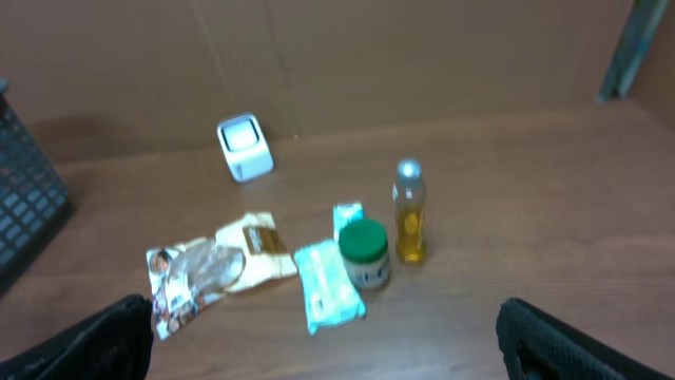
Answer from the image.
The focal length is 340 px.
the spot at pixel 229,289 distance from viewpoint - 20.4 inches
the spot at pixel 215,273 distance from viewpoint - 20.4 inches
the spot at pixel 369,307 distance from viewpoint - 18.6 inches
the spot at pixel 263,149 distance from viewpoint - 28.0 inches
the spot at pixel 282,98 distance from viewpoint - 30.5 inches
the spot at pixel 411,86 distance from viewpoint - 28.8 inches
